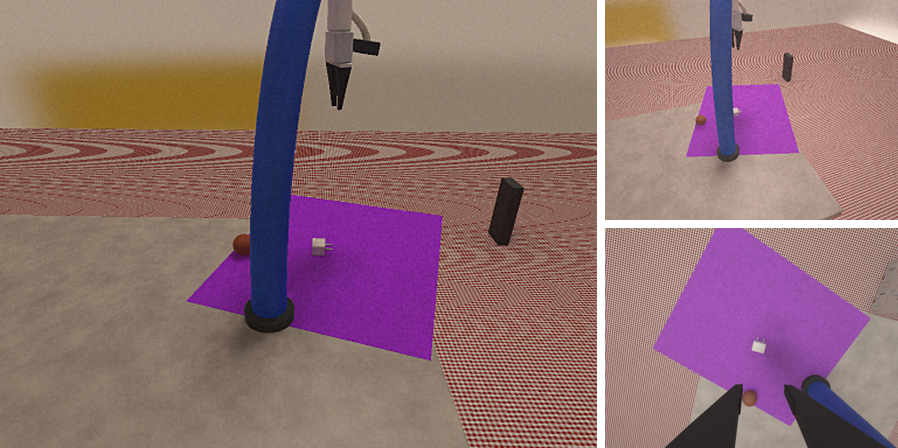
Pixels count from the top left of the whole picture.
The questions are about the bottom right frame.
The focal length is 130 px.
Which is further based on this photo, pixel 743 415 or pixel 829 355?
pixel 743 415

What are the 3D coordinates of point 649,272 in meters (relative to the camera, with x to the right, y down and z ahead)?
(-0.963, -0.621, 1.239)

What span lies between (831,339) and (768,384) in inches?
9.89

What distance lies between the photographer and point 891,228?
1.205 metres

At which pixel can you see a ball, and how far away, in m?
(750, 398), 0.397 m

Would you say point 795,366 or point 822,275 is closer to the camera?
point 795,366

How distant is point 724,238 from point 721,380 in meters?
0.430

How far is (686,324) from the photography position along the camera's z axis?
40.6 cm

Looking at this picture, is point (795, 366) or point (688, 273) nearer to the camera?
point (795, 366)

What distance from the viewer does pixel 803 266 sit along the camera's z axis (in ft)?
4.088

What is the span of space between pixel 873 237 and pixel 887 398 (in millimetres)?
1519

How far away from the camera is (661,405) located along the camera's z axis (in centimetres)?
144.6

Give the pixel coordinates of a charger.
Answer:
(759, 346)

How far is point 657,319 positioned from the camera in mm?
1306

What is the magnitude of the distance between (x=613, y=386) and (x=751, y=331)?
186.3 centimetres

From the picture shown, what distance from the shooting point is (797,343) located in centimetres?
41.9

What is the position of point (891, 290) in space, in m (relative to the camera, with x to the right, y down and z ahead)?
(1.229, -0.411, 1.148)

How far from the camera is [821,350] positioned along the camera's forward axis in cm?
42.4

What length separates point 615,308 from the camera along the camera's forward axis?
50.61 inches
